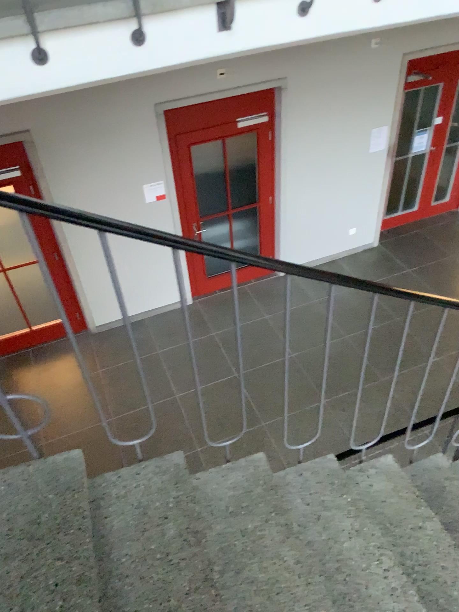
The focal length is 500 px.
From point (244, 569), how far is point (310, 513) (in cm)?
37

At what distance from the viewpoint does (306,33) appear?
1701 mm

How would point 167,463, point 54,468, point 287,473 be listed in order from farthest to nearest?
point 287,473
point 167,463
point 54,468

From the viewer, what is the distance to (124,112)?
465cm

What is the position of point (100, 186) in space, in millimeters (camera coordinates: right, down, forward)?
(-1260, -1112, 4965)

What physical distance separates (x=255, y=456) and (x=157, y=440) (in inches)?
126

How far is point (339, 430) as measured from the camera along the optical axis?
15.2ft

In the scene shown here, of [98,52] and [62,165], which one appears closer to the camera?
[98,52]

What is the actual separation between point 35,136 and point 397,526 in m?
4.17

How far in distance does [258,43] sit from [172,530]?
1.55 m

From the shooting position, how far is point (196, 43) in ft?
5.23

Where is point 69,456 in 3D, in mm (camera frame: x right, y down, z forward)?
(-464, 459, 1473)

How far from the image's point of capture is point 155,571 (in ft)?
4.53

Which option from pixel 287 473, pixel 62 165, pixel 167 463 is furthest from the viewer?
pixel 62 165

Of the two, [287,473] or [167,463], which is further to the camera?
[287,473]

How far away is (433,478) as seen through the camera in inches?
86.6

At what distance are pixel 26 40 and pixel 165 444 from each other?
3991 mm

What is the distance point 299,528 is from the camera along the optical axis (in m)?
1.73

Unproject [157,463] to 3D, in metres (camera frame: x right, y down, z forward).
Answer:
(-0.23, 0.54, 1.65)

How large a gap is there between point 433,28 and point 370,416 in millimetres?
3530

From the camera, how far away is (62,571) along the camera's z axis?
4.09 feet

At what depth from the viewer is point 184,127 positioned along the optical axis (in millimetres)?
4918
